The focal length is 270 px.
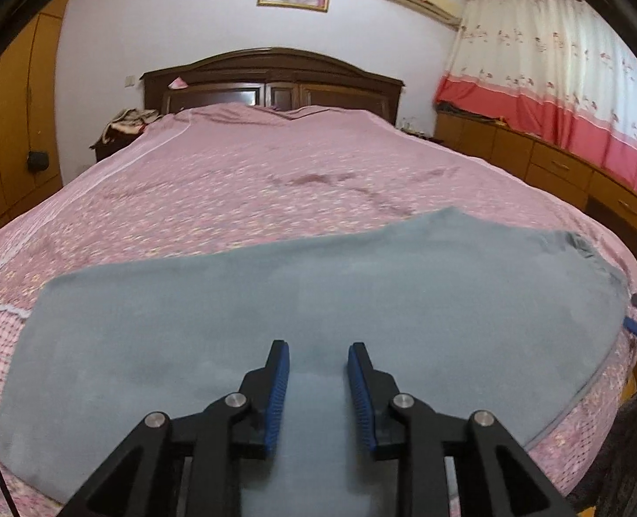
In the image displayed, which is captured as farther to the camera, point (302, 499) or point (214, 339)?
point (214, 339)

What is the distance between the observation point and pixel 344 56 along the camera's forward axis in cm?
176.4

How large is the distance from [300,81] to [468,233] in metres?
2.041

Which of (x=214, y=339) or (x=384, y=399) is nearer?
(x=384, y=399)

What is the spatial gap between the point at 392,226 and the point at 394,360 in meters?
0.134

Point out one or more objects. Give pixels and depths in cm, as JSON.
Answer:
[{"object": "grey pants", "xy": [309, 288], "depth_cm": 15.3}, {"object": "bed", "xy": [239, 174], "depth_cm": 34.6}]

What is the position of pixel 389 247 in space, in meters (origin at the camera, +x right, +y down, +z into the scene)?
(0.053, -0.009, 0.194)

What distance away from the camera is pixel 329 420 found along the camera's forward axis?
89 mm

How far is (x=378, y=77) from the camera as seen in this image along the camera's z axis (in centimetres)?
188.0

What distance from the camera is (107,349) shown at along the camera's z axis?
3.96 inches

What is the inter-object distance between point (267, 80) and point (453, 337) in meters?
2.145

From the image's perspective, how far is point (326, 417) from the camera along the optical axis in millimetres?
90

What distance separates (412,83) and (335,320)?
2717 mm

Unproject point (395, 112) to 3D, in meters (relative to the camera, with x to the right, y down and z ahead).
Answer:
(0.683, -1.324, 2.072)

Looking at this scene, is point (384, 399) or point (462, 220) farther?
point (462, 220)

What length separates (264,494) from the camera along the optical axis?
0.207 feet

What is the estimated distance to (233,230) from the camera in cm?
20.8

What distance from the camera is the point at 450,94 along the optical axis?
6.663ft
